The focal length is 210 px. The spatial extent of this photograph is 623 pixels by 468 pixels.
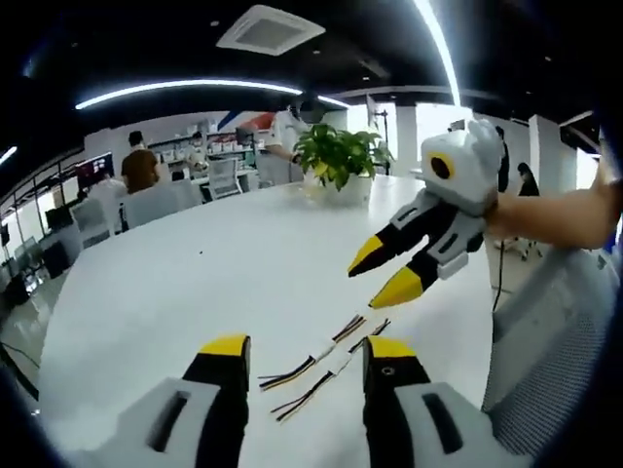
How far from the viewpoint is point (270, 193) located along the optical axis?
44.00 inches

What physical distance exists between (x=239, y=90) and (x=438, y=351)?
5.68 meters

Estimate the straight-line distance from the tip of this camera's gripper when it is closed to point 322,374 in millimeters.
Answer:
113

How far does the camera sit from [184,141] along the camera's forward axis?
419.3 centimetres

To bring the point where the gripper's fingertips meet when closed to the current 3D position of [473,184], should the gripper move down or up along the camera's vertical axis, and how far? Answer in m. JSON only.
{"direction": "up", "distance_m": 0.098}

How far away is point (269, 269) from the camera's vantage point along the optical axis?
1.283 feet

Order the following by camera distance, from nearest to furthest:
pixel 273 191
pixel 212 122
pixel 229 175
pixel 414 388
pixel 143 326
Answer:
pixel 414 388 < pixel 143 326 < pixel 273 191 < pixel 229 175 < pixel 212 122

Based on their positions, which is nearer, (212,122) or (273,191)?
(273,191)

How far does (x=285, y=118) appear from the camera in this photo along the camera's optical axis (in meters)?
1.50

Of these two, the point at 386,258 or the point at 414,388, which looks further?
the point at 386,258

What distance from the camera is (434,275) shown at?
0.500 ft

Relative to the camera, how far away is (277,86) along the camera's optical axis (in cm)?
365.8

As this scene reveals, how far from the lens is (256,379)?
0.18 m

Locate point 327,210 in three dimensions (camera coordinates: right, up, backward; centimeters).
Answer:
(6.8, 11.6, -74.3)

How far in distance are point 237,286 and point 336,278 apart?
176 millimetres

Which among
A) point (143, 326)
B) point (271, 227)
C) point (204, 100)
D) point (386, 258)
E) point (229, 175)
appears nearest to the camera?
point (386, 258)

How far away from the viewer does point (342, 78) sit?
367.7 centimetres

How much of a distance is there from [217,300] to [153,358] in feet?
0.48

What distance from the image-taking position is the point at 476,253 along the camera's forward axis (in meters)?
0.40

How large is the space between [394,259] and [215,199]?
2.76m

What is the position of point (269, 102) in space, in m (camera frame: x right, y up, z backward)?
(-1.116, 3.911, -4.766)

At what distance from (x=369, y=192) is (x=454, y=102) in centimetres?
519.9

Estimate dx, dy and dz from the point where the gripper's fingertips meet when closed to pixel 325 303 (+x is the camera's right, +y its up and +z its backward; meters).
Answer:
(0.027, -0.041, -0.172)

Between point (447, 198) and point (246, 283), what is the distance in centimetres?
32.9

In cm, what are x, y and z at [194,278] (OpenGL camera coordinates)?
(-22.9, -7.2, -36.3)

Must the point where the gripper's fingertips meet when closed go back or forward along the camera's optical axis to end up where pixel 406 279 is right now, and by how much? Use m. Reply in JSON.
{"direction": "forward", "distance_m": 0.034}
